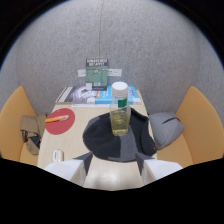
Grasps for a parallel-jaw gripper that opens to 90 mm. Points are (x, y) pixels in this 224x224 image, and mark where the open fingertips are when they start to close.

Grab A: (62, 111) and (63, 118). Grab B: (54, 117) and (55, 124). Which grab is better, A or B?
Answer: B

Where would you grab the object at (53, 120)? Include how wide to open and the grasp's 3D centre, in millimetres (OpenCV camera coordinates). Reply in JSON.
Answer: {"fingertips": [[59, 124], [60, 115]], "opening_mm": 60, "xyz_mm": [-257, 36, 374]}

